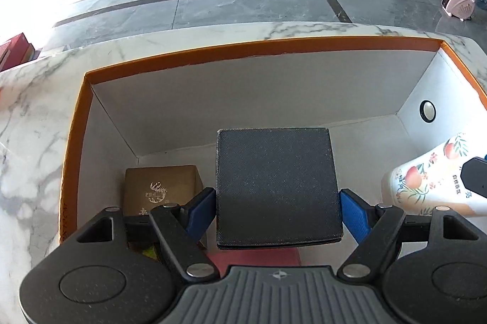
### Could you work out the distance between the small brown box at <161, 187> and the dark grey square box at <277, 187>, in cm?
It's about 9.3 centimeters.

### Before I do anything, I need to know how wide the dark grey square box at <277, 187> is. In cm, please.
Looks like 6.6 centimeters.

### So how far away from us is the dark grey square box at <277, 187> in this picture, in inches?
Maybe 5.6 inches.

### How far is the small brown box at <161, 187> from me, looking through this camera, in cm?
Depth: 17.8 centimeters.

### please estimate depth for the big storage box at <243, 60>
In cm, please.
17.6 centimeters or so.

